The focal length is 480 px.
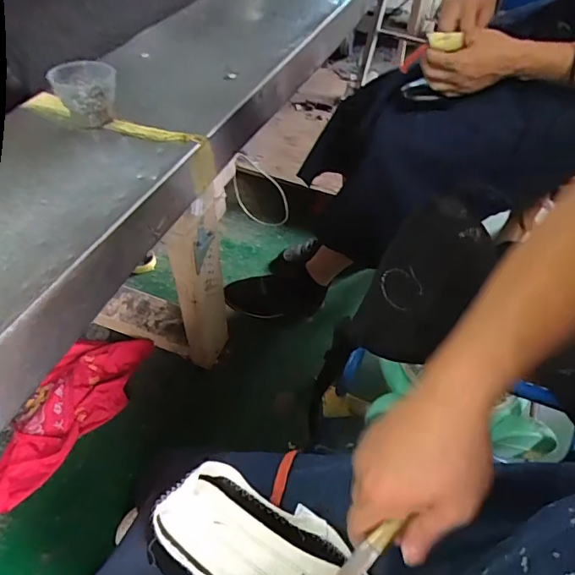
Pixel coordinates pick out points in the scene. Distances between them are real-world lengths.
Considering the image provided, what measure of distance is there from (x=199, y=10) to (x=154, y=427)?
0.82m

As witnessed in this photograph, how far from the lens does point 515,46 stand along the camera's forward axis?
28.82 inches

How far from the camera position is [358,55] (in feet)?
7.43

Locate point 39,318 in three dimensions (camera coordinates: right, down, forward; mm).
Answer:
(-184, 23, 355)

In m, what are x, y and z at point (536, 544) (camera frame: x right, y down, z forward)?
(0.160, 0.165, 0.308)

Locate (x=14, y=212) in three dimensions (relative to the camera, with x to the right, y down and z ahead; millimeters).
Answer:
(-241, -66, 423)

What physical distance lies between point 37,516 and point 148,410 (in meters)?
0.28

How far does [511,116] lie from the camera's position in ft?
2.54

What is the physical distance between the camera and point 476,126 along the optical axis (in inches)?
31.84

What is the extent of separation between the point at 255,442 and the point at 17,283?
82.0cm

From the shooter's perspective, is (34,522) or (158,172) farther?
(34,522)

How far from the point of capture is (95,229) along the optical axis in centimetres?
40.9

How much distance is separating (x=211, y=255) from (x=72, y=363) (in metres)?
0.45

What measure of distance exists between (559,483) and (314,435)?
2.316ft

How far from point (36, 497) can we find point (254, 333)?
0.55m

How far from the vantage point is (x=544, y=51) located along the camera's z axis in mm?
726

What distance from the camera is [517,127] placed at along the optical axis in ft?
2.54

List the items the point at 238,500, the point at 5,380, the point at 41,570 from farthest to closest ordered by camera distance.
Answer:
the point at 41,570 > the point at 238,500 > the point at 5,380

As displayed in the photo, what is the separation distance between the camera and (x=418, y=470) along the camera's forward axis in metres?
0.29

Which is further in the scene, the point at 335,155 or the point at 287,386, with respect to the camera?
the point at 287,386

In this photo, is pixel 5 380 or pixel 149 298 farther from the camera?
pixel 149 298

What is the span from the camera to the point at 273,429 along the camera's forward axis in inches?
43.68

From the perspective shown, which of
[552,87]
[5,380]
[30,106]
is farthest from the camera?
[552,87]
